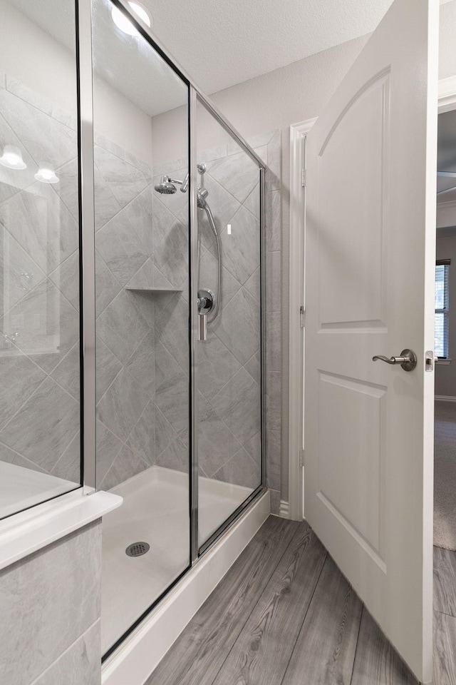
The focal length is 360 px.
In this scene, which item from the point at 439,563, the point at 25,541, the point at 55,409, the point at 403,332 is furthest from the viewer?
the point at 439,563

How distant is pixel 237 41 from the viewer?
5.92 feet

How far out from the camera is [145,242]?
4.29 ft

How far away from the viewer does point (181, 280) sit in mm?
1358

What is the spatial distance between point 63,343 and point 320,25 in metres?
1.88

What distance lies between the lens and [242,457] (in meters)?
1.86

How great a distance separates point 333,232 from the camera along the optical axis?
5.13 ft

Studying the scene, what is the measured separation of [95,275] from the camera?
3.27 ft

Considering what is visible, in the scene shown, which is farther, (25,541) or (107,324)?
(107,324)

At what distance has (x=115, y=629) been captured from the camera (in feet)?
3.38

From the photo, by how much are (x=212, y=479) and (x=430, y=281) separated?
44.7 inches

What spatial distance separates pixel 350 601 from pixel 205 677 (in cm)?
61

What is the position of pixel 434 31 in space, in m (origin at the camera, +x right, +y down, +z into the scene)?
(0.56, -0.84, 0.99)

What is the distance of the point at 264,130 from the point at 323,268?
3.13 ft

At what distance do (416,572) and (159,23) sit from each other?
2.40m

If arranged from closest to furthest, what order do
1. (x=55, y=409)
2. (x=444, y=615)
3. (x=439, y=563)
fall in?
1. (x=55, y=409)
2. (x=444, y=615)
3. (x=439, y=563)

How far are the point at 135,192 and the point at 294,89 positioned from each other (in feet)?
4.13

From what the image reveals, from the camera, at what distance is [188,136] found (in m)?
1.35

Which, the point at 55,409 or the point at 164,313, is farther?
the point at 164,313

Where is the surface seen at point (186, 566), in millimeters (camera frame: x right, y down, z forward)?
(-151, 809, 1321)

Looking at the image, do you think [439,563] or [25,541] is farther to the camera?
[439,563]

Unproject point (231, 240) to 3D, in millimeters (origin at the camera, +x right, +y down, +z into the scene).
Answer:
(18, -479, 1722)

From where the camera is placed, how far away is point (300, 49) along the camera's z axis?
1856 millimetres
